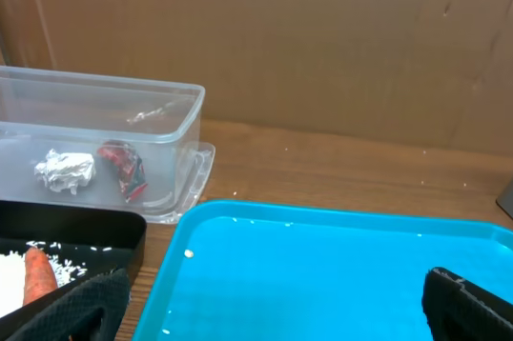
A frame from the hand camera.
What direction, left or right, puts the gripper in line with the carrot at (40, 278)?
Left
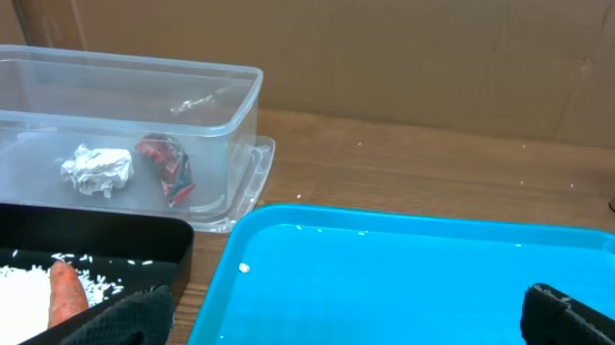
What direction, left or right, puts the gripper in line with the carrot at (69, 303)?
Left
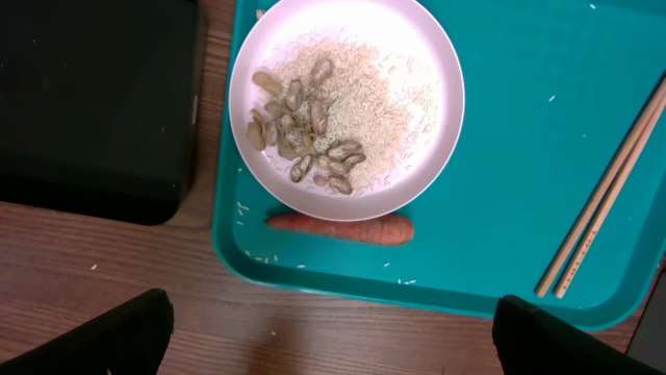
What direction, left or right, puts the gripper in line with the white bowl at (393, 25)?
Right
